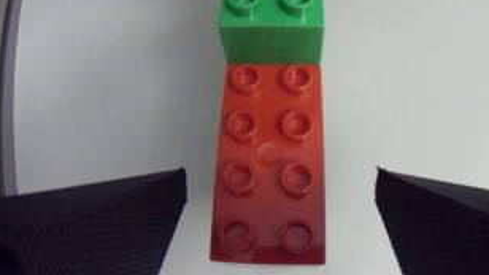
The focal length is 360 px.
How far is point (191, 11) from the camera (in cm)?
26.7
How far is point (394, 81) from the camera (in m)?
0.239
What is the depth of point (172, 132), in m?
0.216
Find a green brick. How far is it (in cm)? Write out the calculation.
Position in the image: (270, 10)
Edge pixels: (221, 8), (321, 8)
Span in the image = 321 - 221 = 100 px
True span ≈ 3.0 cm
Depth = focal length × true span / span in the image = 360 × 3.0 / 100 = 10.8 cm
